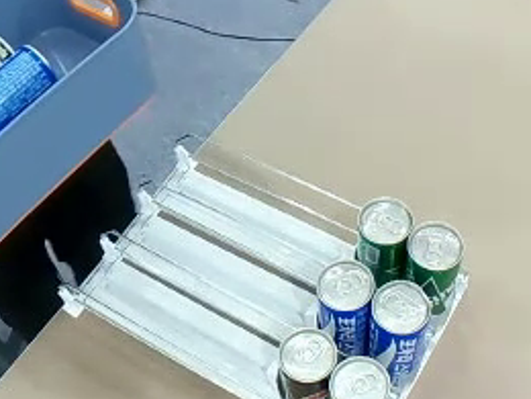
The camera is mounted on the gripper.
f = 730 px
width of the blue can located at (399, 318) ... 5 centimeters.
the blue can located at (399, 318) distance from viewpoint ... 61 centimeters.
